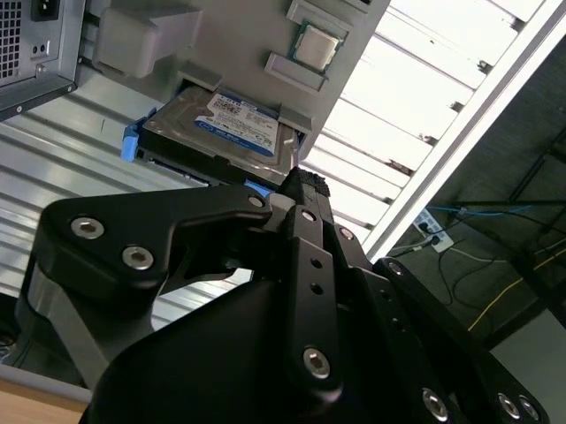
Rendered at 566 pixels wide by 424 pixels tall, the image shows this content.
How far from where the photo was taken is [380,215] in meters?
0.414

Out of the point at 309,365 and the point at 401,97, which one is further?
the point at 401,97

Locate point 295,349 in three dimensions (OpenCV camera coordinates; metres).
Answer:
(0.003, 0.026, 0.064)

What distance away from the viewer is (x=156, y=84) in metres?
0.338

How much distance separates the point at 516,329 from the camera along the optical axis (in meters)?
1.634

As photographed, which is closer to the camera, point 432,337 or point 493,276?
point 432,337

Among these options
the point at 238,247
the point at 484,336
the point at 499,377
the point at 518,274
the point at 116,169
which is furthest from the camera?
the point at 484,336

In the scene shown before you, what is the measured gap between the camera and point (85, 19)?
31.5cm

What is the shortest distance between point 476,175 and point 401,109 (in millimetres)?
1090

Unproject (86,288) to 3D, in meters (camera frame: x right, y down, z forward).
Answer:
(-0.038, 0.015, 0.068)

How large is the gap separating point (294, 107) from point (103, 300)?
0.989 ft

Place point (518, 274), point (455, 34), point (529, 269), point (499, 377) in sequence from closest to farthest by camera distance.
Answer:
1. point (499, 377)
2. point (455, 34)
3. point (529, 269)
4. point (518, 274)

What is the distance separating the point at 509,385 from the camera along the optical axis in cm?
8.4

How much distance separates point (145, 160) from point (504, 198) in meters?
1.425

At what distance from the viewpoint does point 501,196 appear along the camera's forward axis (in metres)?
1.300

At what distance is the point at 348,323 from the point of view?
0.292ft

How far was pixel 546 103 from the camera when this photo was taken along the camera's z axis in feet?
3.686

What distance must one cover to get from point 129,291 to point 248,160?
0.167 m

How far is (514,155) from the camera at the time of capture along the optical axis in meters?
1.219

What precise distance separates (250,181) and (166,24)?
114 millimetres

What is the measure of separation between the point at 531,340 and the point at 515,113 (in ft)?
3.500

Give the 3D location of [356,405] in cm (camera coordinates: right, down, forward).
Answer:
(1.4, 3.7, 6.6)

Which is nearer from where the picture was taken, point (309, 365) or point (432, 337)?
point (309, 365)
